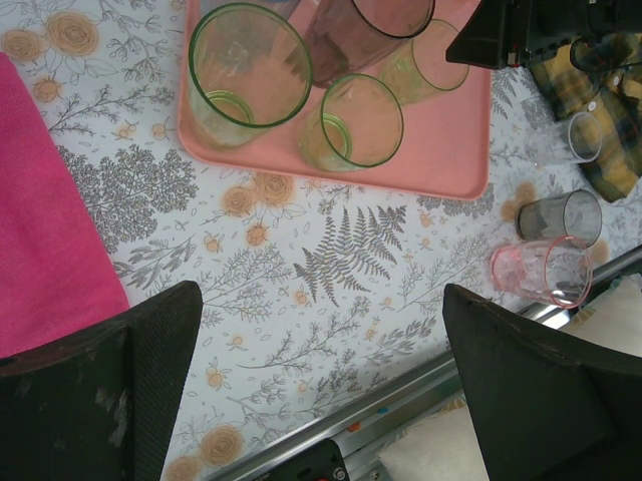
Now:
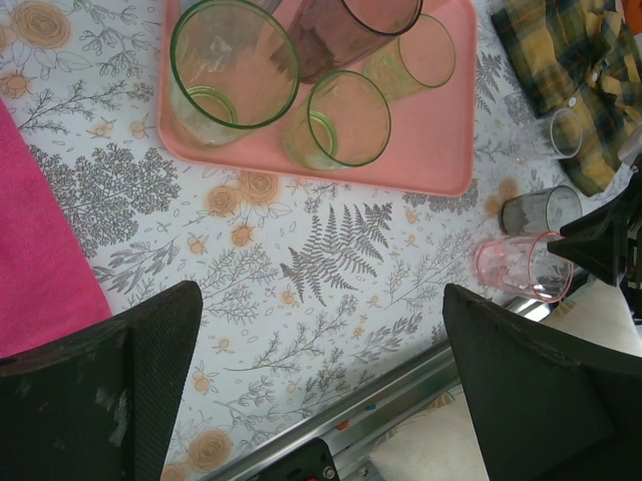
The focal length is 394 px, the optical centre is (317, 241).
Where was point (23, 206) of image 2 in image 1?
[51, 203]
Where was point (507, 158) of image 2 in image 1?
[524, 163]
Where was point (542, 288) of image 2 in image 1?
[561, 293]
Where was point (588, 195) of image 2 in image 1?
[609, 201]
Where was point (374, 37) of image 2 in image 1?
[387, 41]
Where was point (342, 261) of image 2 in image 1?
[355, 262]
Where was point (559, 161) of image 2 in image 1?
[578, 166]
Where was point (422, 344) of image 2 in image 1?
[436, 348]
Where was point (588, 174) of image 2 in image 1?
[609, 180]
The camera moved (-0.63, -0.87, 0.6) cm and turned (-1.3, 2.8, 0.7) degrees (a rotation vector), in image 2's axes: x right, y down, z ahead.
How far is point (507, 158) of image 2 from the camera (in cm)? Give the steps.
Match in image 1: (524, 163)
Lens distortion: small
Corrected for the turn = (524, 163) rotated by (1.3, -2.8, -0.7) degrees = (500, 153)
Shift in x = 500 - 507 = -7 px, too small to triangulate
Depth ≈ 55.4 cm
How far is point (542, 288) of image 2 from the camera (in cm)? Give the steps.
Match in image 1: (561, 293)
Lens distortion: small
Corrected for the turn = (561, 293) rotated by (1.3, -2.8, -0.7) degrees = (535, 280)
Shift in y = 280 - 288 = -8 px, too small to triangulate
Depth ≈ 47.3 cm
